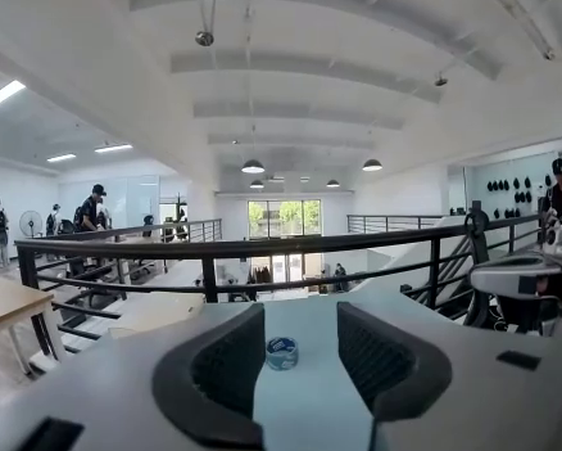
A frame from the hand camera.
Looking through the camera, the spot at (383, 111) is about 4.1 m away.
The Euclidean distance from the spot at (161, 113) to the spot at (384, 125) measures 5.4 m.
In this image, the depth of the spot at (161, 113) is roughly 2.8 m.
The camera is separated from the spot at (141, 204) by 4.6 m.
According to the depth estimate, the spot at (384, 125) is 4.6 m from the camera.
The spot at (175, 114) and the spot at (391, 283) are 5.0 m apart.
